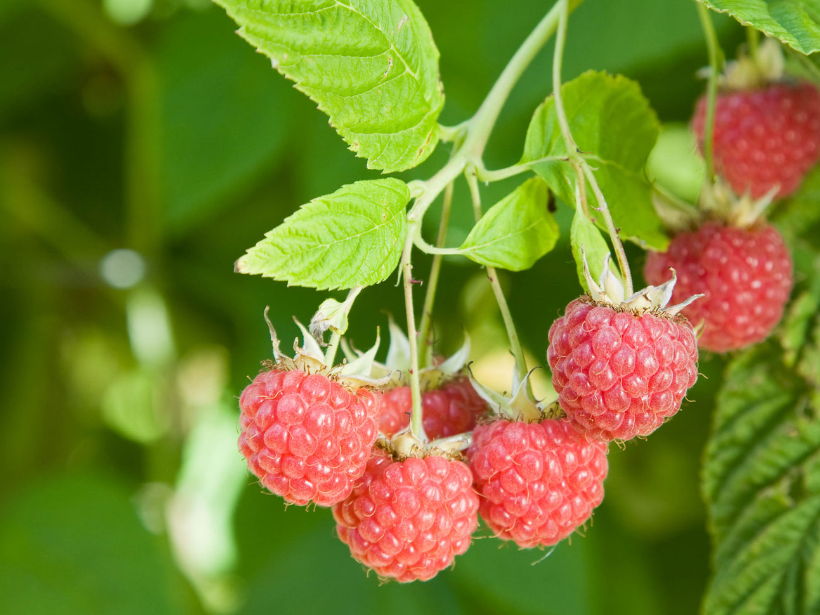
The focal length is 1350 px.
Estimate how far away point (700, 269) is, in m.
0.199
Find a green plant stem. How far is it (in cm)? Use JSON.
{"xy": [575, 148], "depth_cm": 16.8}
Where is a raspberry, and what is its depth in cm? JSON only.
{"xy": [728, 281], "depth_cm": 19.8}
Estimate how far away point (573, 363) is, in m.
0.171
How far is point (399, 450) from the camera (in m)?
0.180
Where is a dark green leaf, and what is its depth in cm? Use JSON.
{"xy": [605, 147], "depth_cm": 18.4}
